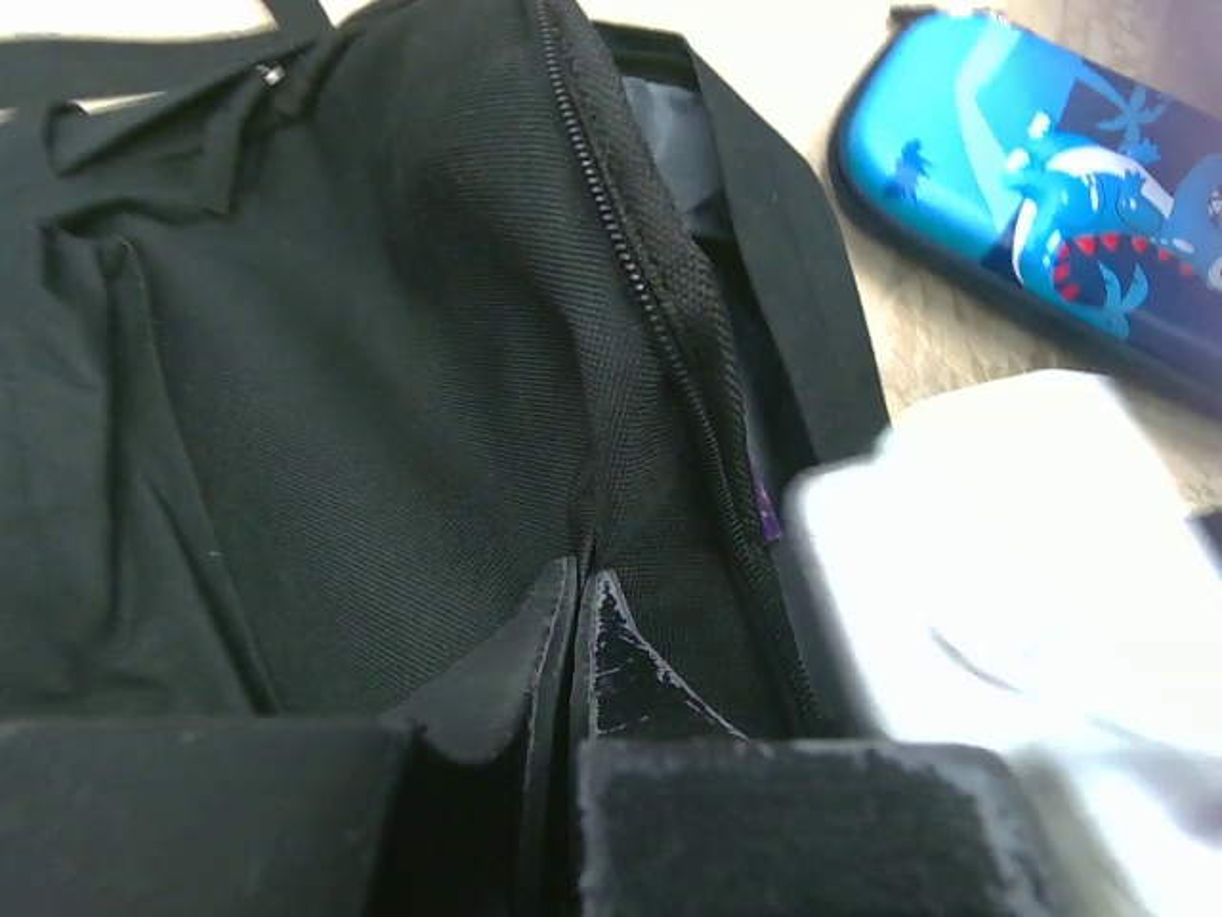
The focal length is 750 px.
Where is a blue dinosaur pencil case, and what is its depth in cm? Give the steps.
Position in the image: (1054, 182)
Edges: (1009, 306), (1121, 76)
Apparent size = √((1121 − 1009)² + (306 − 76)²) = 256 px
Physical size ≈ 9.6 cm
Distance = focal length × physical size / apparent size = 750 × 9.6 / 256 = 28.1 cm
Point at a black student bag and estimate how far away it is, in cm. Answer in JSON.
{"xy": [440, 325], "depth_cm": 25.5}
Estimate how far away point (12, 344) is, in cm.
26.6
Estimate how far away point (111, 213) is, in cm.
28.2
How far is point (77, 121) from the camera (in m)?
0.280
